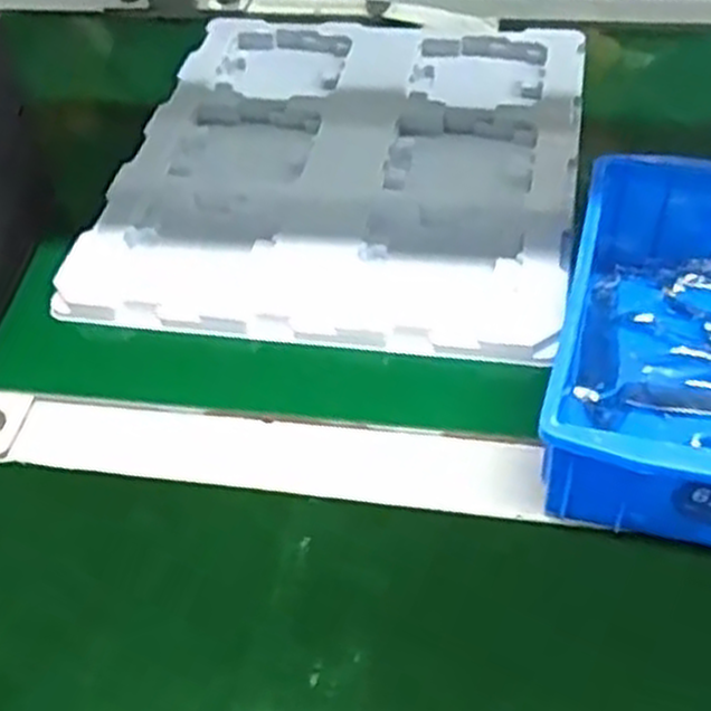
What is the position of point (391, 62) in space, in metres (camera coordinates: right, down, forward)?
(0.026, -0.207, 0.655)

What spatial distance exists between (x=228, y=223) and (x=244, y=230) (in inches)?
0.59

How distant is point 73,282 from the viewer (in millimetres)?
506

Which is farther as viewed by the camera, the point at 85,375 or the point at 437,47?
the point at 437,47

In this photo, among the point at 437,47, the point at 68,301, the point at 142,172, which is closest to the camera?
the point at 68,301

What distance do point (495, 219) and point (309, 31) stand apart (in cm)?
26.3

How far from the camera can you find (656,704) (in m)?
0.326

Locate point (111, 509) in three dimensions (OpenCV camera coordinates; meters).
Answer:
(-0.113, 0.071, 0.409)

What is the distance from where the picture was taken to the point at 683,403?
41.7 cm

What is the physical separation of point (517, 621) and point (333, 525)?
9.0cm

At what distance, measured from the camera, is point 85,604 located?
0.373 meters

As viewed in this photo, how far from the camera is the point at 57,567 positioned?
0.387m

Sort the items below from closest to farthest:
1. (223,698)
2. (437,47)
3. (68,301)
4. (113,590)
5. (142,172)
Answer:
(223,698) < (113,590) < (68,301) < (142,172) < (437,47)

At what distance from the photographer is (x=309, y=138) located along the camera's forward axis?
604mm

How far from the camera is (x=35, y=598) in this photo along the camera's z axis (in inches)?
14.77

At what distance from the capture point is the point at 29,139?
1.751 ft

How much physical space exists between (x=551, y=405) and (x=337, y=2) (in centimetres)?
51.1

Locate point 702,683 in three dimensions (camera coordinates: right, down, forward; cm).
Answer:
(13.3, 12.5, 33.2)

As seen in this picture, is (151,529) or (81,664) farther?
(151,529)

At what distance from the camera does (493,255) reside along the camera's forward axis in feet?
1.666

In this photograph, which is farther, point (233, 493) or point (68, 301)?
point (68, 301)

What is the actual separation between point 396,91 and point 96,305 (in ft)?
0.878

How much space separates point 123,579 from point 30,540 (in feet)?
0.163
